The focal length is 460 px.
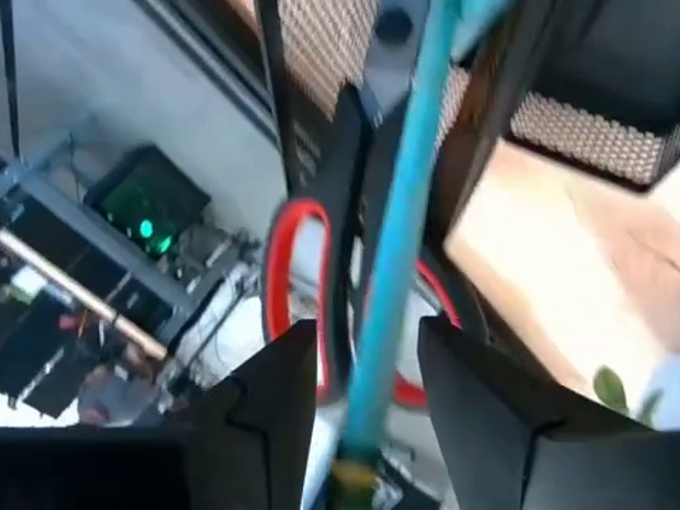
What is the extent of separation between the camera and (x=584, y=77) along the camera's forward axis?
0.522 feet

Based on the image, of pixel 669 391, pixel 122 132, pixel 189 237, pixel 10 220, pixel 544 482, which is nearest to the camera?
pixel 544 482

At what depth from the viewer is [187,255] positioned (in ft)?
9.495

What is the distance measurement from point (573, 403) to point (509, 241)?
0.214 m

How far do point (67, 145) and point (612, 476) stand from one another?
3.087m

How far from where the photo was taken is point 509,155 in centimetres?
21.7

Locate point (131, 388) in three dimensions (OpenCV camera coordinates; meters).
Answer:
(-1.305, 0.836, 2.810)

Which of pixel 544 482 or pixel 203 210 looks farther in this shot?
pixel 203 210

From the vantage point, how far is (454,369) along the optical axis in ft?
0.268

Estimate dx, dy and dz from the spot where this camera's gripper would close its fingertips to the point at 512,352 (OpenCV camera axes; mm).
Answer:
(130, 57, 258)

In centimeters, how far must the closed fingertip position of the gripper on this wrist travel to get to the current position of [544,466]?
5.7

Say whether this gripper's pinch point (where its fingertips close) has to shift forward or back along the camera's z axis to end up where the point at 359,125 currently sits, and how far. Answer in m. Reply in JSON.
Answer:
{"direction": "forward", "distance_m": 0.030}

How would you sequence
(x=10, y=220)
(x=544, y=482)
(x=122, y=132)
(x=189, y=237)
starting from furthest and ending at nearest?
(x=189, y=237) → (x=122, y=132) → (x=10, y=220) → (x=544, y=482)

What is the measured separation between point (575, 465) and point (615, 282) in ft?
0.761

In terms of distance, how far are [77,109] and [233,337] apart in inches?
66.95

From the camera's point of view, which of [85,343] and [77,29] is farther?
[85,343]

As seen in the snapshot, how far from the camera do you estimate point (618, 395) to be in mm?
227

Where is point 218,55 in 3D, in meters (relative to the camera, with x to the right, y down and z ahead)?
(-0.065, -0.106, 0.244)

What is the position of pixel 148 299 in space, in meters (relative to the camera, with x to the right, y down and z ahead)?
(-1.140, 0.265, 2.687)

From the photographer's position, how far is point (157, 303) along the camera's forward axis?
2.713 m

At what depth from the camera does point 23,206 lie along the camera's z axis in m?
2.354

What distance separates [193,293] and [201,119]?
1184 mm

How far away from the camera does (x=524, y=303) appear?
306 millimetres

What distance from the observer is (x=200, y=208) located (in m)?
2.594

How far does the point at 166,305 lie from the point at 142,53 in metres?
1.456

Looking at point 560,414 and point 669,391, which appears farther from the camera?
point 669,391

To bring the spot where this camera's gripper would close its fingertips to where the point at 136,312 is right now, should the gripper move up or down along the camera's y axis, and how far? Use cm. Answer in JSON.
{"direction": "down", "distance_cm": 31.7}
